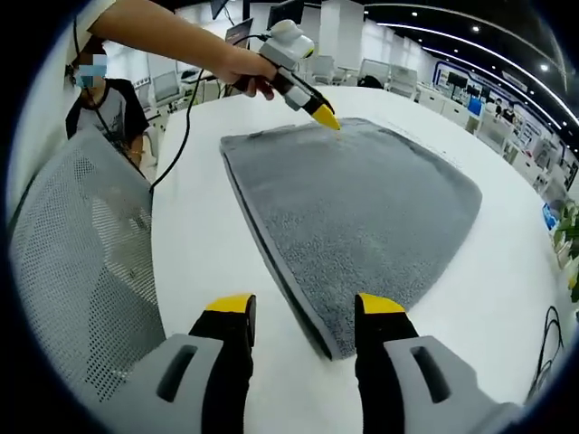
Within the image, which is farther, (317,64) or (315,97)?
(317,64)

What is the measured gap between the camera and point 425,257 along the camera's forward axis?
0.17 meters

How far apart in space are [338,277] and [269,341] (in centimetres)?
8.0

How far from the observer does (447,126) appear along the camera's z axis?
56.9 cm

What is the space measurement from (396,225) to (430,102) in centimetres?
278.8

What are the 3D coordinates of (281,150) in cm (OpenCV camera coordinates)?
(-2.8, -10.0, 30.3)

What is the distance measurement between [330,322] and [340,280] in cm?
3.9

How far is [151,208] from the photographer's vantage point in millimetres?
213

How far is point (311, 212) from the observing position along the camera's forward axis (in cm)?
21.0

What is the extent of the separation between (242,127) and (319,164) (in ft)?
0.73

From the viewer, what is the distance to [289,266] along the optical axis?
0.539 feet

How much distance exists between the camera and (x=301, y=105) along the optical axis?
10.46 inches

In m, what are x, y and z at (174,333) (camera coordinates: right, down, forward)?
(-0.105, 0.102, 0.110)

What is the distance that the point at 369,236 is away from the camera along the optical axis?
188mm

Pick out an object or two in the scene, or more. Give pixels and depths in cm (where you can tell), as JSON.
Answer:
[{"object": "mesh chair", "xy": [81, 262]}, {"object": "seated person", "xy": [99, 90]}, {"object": "towel", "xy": [362, 199], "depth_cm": 22.6}]

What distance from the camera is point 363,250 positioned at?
0.18 metres

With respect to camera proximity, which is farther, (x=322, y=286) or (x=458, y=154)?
(x=458, y=154)
